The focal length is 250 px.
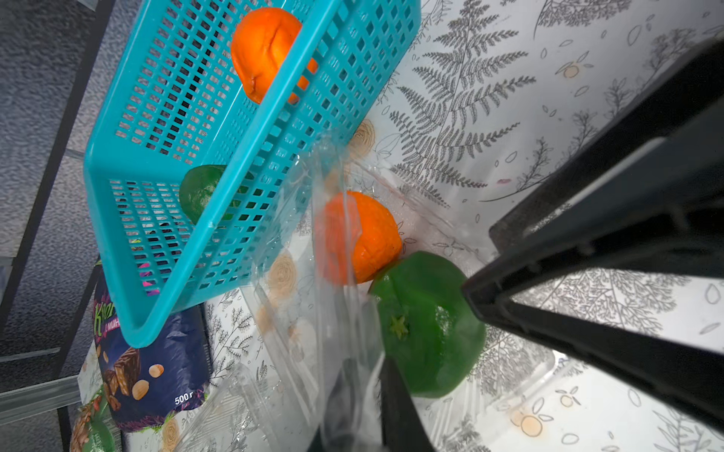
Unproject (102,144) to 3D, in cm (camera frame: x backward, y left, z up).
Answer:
(-27.9, 29.0, 8.3)

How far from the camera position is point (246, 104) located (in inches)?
12.26

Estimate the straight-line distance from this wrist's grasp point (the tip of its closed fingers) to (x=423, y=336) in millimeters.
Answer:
41

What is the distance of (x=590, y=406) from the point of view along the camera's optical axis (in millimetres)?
136

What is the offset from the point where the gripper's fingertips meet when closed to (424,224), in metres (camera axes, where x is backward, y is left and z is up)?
(-0.097, -0.045, 0.050)

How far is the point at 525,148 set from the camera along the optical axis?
166mm

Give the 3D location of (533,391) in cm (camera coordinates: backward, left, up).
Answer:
(-14.9, -9.8, -9.2)

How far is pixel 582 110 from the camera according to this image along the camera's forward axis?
15.4 centimetres

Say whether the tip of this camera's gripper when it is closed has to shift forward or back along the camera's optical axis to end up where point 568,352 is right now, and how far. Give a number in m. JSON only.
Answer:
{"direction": "back", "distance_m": 0.029}

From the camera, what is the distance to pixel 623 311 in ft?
0.44

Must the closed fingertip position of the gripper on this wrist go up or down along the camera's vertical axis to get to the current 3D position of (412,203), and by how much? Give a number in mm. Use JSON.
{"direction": "up", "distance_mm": 66}

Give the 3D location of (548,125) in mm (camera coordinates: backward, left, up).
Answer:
(-162, -116, 59)

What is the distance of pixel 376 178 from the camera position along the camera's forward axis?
21.9 centimetres

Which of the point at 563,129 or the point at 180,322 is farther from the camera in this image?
the point at 180,322

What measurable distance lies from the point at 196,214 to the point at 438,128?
0.718 ft

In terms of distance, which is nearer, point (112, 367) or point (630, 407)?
point (630, 407)

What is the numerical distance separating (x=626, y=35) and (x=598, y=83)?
0.03 meters

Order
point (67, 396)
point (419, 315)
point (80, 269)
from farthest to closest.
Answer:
point (67, 396)
point (80, 269)
point (419, 315)

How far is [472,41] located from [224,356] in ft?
1.23

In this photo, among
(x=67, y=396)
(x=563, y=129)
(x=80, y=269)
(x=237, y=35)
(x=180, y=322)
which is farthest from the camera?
(x=67, y=396)

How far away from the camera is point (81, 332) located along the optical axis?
0.48m

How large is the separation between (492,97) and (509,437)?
206 millimetres

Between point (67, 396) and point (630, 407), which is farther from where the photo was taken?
point (67, 396)

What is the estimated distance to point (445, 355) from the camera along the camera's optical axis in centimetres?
11.9

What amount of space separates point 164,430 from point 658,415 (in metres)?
0.48

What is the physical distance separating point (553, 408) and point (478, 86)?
0.20 meters

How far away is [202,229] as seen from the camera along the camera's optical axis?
15.1 centimetres
